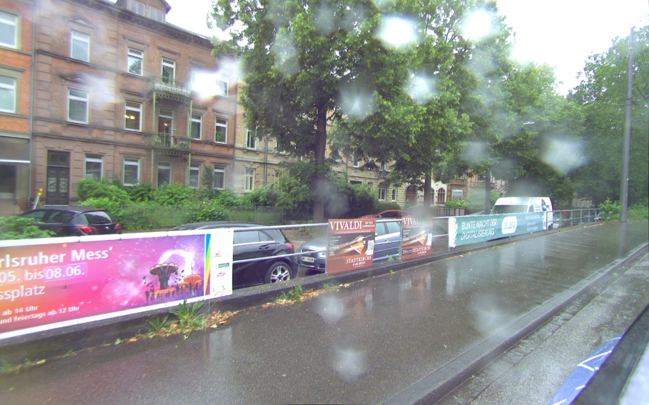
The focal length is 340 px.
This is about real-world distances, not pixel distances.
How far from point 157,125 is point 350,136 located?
1601 cm

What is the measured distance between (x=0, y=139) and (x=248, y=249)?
19.8 meters

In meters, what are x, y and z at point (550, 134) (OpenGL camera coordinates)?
(23.80, 6.42, -34.73)

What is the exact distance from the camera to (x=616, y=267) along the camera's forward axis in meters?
7.10

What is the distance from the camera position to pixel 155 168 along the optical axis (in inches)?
925

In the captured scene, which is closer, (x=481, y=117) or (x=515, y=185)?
(x=481, y=117)

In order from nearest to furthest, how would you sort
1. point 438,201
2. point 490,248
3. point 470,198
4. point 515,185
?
point 490,248 → point 515,185 → point 438,201 → point 470,198

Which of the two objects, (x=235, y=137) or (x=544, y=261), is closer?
(x=544, y=261)

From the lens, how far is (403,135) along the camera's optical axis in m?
11.8

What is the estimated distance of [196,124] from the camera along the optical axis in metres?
26.1

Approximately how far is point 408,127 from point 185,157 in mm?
18529

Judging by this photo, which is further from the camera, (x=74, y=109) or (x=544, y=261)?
(x=74, y=109)

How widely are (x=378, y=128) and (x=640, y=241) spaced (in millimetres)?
9402

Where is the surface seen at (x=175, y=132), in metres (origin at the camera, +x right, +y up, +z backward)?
(-10.46, 4.61, -24.36)

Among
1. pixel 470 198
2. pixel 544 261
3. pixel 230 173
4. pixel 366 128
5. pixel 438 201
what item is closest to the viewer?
pixel 544 261

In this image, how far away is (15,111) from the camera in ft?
61.1

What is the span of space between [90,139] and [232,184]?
1001 centimetres

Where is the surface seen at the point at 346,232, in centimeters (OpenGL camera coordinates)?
(45, -53, -557)

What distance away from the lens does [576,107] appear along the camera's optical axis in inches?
1106

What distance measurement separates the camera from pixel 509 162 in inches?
1104

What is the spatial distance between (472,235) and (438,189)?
42.9m

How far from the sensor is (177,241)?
3740mm

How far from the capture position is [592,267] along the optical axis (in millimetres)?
6810
